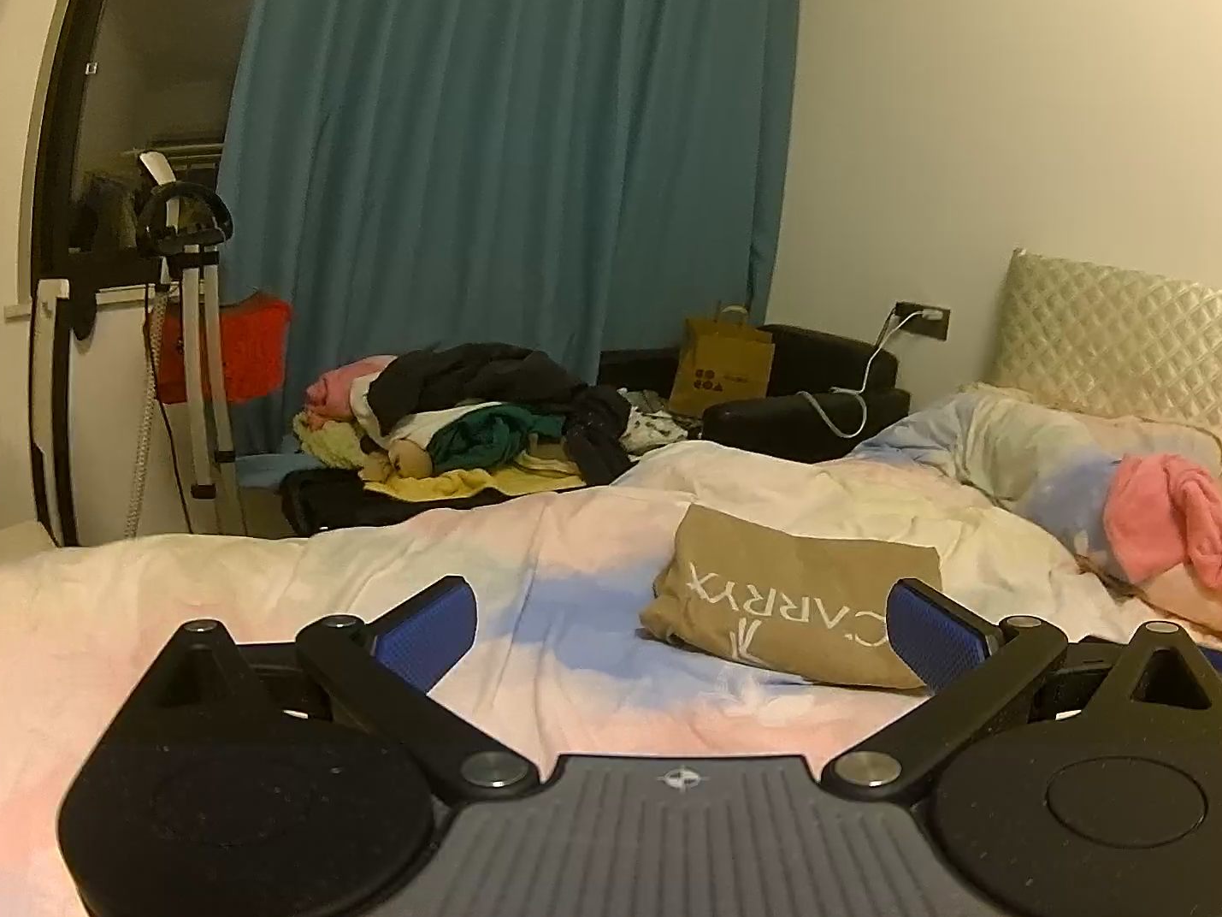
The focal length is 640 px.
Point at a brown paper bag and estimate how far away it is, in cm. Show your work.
Location: (727, 357)
Endpoints: (681, 354), (770, 373)
Size in the image = sqrt((770 - 681)^2 + (373 - 354)^2) = 91 px
Actual size: about 27.3 cm
Depth = focal length * actual size / size in the image = 640 * 27.3 / 91 = 192.0 cm
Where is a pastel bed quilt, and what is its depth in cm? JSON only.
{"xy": [560, 673], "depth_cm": 52.1}
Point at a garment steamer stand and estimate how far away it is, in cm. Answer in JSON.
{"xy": [190, 252], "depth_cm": 83.3}
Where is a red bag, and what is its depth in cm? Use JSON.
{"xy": [256, 322], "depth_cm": 107.0}
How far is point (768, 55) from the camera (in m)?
1.958
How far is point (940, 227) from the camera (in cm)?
165.1
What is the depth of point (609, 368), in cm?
195.0
